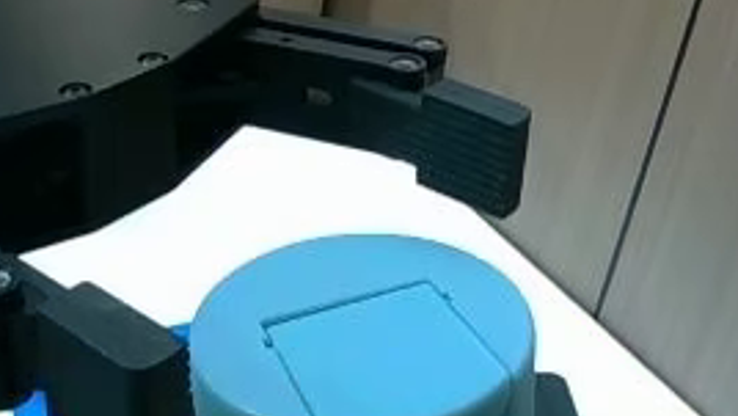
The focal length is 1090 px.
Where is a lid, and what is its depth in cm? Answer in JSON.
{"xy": [359, 373], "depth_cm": 13.2}
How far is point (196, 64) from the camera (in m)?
0.191
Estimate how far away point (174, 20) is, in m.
0.195
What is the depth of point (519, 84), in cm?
79.2
